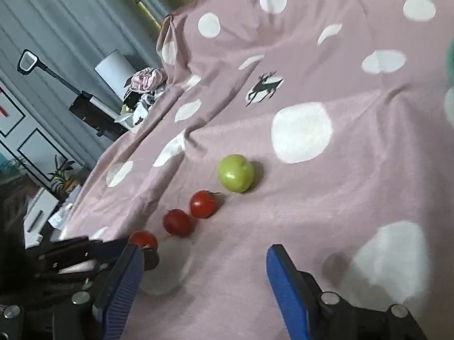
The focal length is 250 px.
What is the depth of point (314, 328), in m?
0.07
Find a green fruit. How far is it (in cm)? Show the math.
Pixel: (236, 172)
Edge pixels: (223, 185), (248, 160)
Apparent size = sqrt((248 - 223)^2 + (185 - 160)^2) = 35 px
True size ≈ 3.4 cm
Depth = focal length * true size / apparent size = 250 * 3.4 / 35 = 24.3 cm
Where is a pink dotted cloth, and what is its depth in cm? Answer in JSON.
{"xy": [308, 68], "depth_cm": 34.3}
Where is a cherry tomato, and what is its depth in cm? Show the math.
Pixel: (204, 205)
Edge pixels: (190, 209), (216, 199)
Apparent size = sqrt((216 - 190)^2 + (209 - 199)^2) = 28 px
True size ≈ 2.8 cm
Depth = focal length * true size / apparent size = 250 * 2.8 / 28 = 25.0 cm
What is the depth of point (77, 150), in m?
2.23
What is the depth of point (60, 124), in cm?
199.3
